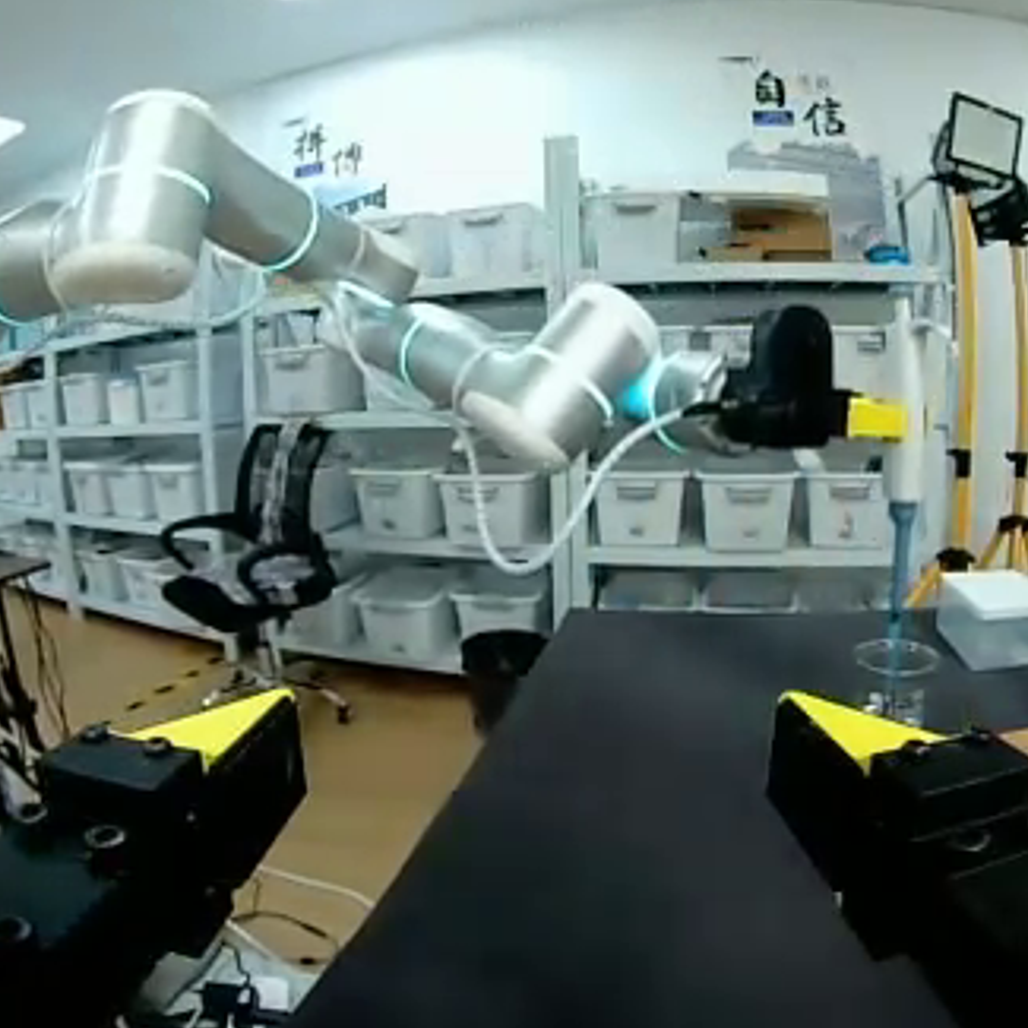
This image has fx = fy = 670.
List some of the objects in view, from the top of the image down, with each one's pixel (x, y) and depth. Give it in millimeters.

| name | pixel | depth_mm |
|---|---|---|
| white storage bin | [298, 377] | 2160 |
| white storage bin | [166, 387] | 2404 |
| white storage bin | [83, 396] | 2576 |
| white storage bin | [124, 406] | 2522 |
| white storage bin | [86, 482] | 2619 |
| white storage bin | [175, 485] | 2422 |
| white storage bin | [131, 498] | 2526 |
| white storage bin | [393, 501] | 2138 |
| white storage bin | [514, 501] | 1999 |
| white storage bin | [634, 504] | 1959 |
| white storage bin | [849, 507] | 1799 |
| white storage bin | [751, 510] | 1835 |
| black office chair | [283, 567] | 1925 |
| white storage bin | [621, 589] | 2247 |
| white storage bin | [729, 593] | 2166 |
| white plastic box | [488, 599] | 2163 |
| white storage bin | [406, 612] | 2154 |
| black trash can | [495, 662] | 1977 |

